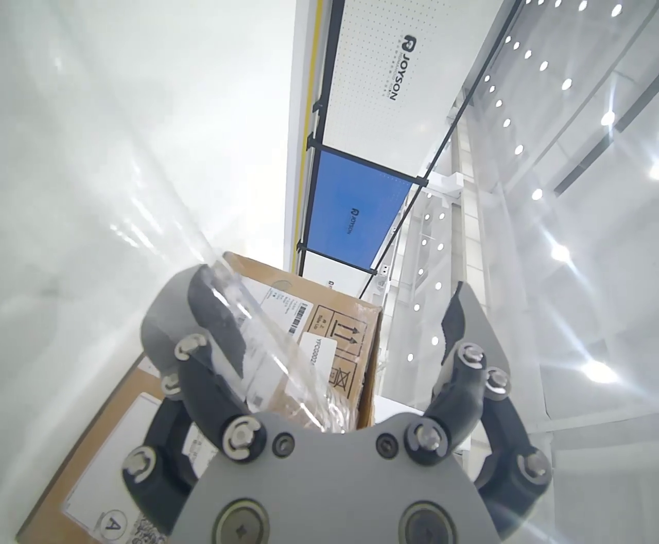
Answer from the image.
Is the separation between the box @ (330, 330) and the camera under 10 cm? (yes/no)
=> no
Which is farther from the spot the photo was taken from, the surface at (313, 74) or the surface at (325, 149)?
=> the surface at (325, 149)
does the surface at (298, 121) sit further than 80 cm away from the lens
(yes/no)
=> yes
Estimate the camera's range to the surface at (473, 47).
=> 149 cm
